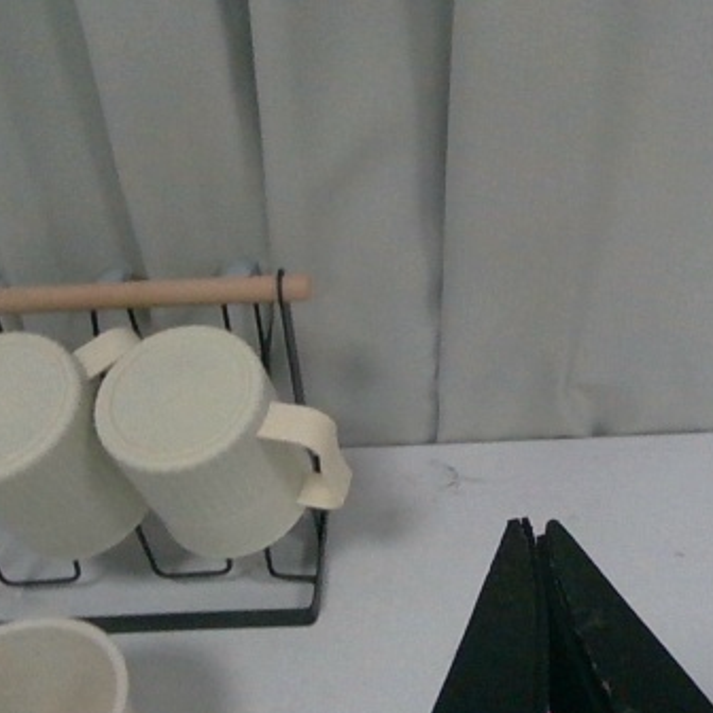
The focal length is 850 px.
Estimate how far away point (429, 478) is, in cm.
55.7
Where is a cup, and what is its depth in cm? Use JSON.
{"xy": [230, 463], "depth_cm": 35.8}
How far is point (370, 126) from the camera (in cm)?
42.9
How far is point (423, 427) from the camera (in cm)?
57.2
